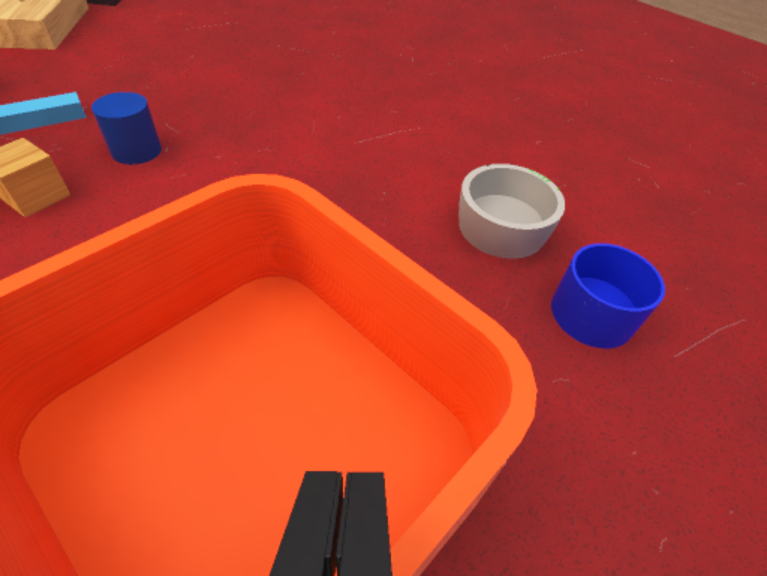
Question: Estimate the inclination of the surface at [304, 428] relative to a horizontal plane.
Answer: 0 deg

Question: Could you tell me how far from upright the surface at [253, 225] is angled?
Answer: 0 deg

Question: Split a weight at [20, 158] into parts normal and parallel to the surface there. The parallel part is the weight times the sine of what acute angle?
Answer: 1 deg

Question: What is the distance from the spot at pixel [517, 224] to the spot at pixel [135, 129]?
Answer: 25 cm

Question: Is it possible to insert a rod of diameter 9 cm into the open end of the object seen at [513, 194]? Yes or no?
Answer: No

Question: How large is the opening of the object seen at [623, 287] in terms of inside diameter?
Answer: 4 cm

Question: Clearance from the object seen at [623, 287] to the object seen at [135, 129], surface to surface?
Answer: 27 cm

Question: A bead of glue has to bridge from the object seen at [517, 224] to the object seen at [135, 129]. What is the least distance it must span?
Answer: 21 cm

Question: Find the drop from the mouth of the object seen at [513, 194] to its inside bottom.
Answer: 2 cm

